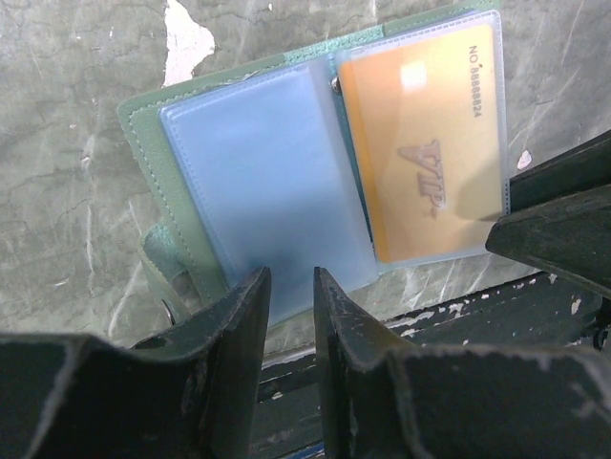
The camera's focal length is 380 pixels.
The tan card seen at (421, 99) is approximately 2 inches in width.
